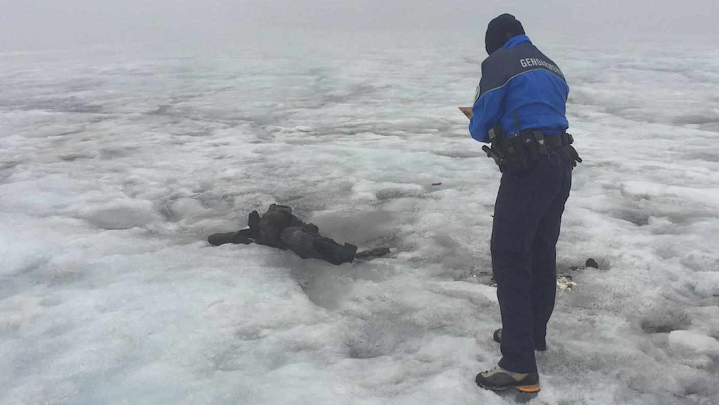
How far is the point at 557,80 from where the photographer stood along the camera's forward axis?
2.62 meters

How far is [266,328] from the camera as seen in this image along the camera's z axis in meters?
3.18

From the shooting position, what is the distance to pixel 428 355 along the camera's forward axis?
2918mm

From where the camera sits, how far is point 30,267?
400cm

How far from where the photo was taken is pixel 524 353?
2566 millimetres

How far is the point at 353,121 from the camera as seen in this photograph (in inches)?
385

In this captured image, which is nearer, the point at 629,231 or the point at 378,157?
the point at 629,231

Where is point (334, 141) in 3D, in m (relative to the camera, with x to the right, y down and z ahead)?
(-0.39, -0.93, 8.09)

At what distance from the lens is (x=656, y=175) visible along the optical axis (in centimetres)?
607

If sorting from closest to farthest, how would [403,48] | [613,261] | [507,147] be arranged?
[507,147] < [613,261] < [403,48]

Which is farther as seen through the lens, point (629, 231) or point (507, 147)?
point (629, 231)

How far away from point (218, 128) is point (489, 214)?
586cm

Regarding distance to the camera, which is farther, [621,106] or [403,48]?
[403,48]

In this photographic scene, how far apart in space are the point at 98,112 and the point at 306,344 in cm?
987

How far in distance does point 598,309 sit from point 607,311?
0.06m

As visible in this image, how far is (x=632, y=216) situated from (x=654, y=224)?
0.79ft

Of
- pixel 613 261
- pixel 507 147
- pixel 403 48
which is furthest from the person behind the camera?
pixel 403 48

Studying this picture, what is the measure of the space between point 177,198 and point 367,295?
301 cm

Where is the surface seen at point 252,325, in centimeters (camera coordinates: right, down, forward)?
(-66, 75, 320)

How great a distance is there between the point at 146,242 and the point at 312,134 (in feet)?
15.1

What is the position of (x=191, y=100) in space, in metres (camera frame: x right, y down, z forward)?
(-3.95, -2.38, 12.29)

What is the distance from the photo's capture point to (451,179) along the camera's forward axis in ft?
20.1

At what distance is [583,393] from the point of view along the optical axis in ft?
8.43
